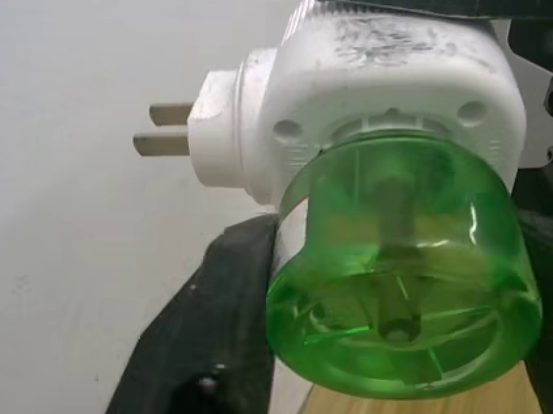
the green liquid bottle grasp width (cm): 3.5
